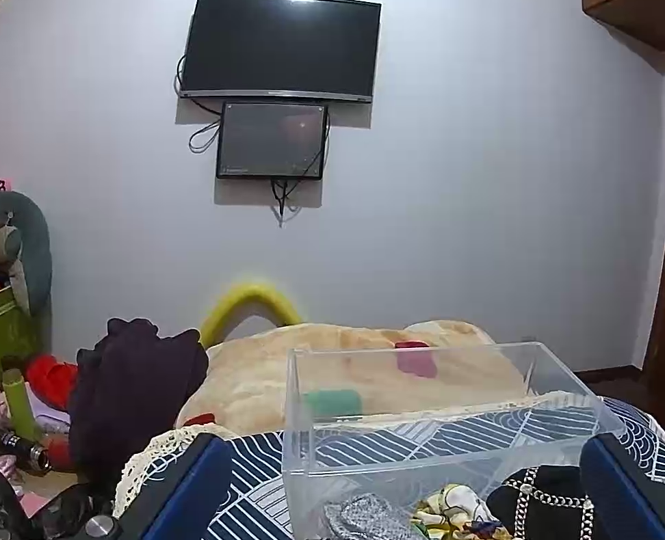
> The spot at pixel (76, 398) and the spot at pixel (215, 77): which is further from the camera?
spot at pixel (215, 77)
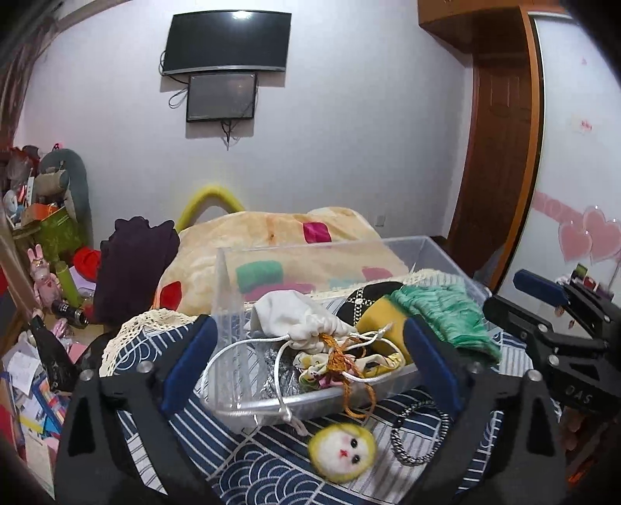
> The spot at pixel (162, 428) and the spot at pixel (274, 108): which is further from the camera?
spot at pixel (274, 108)
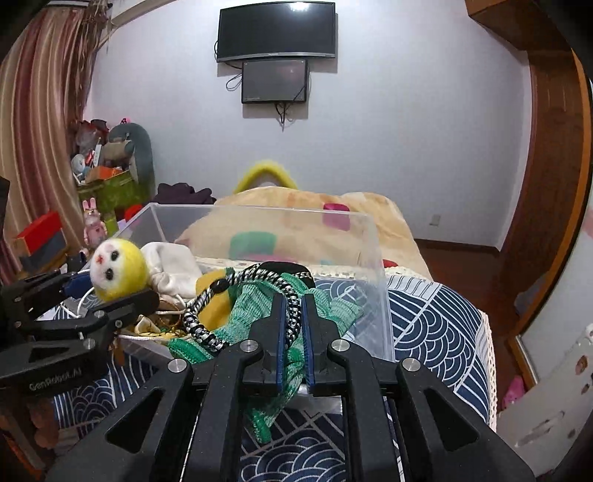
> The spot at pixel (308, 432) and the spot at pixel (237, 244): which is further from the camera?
spot at pixel (237, 244)
